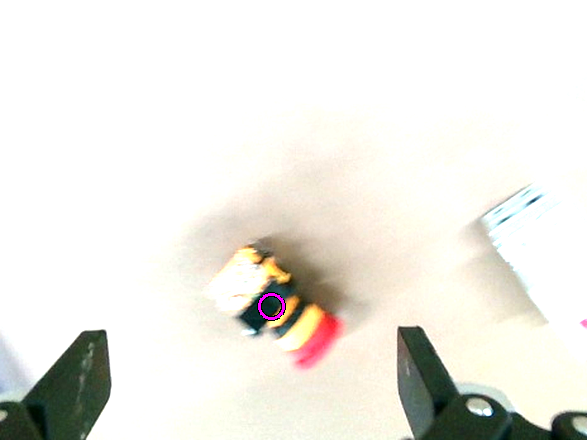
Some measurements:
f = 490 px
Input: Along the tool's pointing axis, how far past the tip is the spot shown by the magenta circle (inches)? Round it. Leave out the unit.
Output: 4
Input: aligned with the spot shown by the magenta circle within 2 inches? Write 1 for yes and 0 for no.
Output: 1
